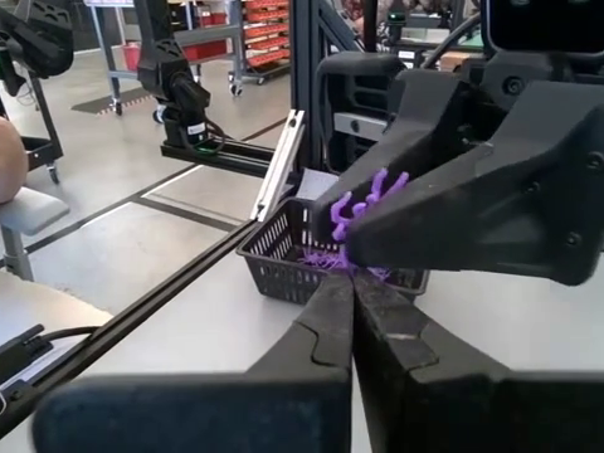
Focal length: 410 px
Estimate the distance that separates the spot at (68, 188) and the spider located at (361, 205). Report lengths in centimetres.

About 272.1 centimeters

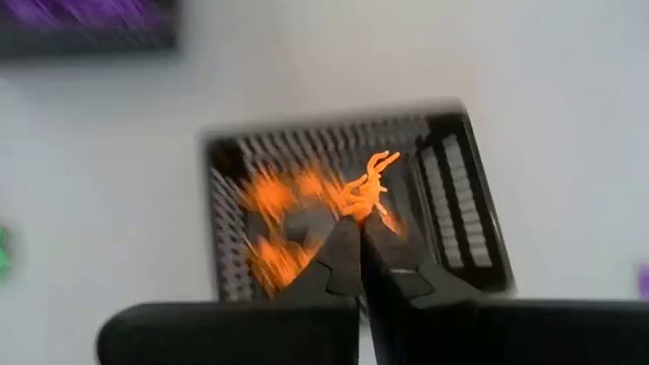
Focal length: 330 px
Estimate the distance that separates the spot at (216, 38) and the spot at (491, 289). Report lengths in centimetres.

About 23.7 centimeters

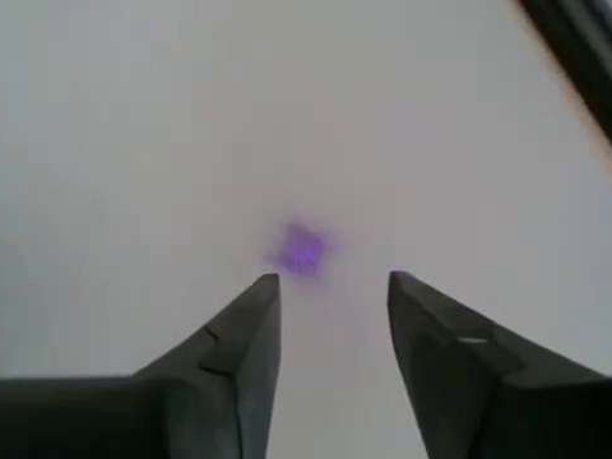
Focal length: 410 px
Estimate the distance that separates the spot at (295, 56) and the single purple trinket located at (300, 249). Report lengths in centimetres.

About 8.8 centimeters

